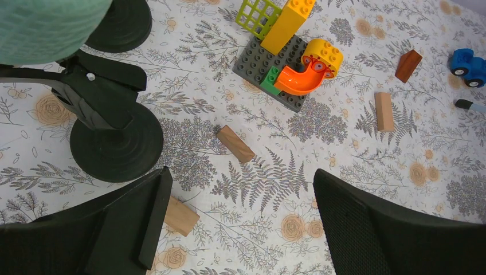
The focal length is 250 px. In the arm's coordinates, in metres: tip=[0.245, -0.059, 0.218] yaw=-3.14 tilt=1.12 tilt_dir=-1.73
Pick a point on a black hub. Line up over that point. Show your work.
Black hub: pixel (115, 154)
Where the gripper would land: (195, 184)
Offset right in the image ≈ -0.103 m
Offset up in the image ≈ 0.034 m
Image right, in the arm's axes = (cos(yaw), sin(yaw)) = (cos(-3.14), sin(-3.14)) = (-1.000, -0.002)
Image up, in the arm's axes = (-sin(yaw), cos(yaw)) = (0.002, -1.000)
Move = offset right × image right + offset up × image up = -0.103 × (-1.000, -0.002) + 0.034 × (0.002, -1.000) = (0.103, -0.034) m
Target = tip + move = (0.245, -0.059) + (0.103, -0.034) = (0.348, -0.093) m
Distance to move = √(0.103² + (-0.034)²) = 0.108 m
Lined up before moving (within 0.02 m)? 0.108 ≥ 0.02, so no
